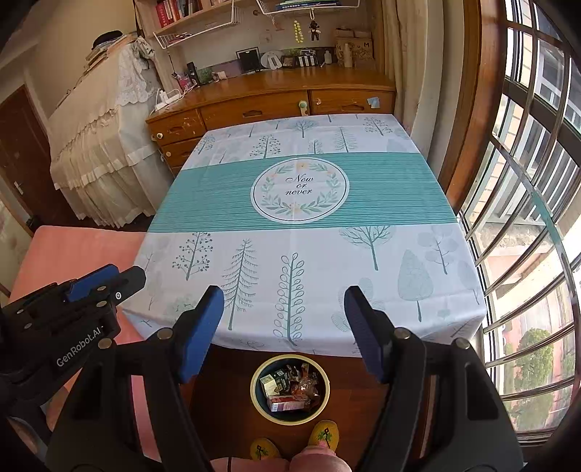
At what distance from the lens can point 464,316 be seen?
236 mm

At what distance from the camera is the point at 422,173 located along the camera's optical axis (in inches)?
16.96

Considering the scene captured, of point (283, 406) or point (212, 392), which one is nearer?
point (283, 406)

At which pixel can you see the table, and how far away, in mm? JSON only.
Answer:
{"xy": [381, 188], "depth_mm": 419}

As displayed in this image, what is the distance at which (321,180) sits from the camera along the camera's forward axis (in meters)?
0.463

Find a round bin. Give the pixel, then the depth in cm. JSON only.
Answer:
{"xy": [290, 389], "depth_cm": 63.6}

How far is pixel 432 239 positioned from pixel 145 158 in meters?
1.376

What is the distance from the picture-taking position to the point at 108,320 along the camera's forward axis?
7.8cm

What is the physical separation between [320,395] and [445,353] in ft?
2.373

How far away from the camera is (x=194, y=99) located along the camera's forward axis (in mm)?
911

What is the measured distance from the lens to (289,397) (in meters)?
0.588

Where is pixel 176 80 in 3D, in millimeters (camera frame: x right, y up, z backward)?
(-655, 892, -1026)

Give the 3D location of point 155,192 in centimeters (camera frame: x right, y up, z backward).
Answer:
(-79.9, 21.4, -122.3)

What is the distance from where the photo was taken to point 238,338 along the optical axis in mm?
296

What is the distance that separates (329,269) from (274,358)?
462 mm

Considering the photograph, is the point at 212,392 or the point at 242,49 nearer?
the point at 212,392

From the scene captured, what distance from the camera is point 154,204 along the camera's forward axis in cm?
125.2

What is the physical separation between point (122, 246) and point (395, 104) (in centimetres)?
113.8
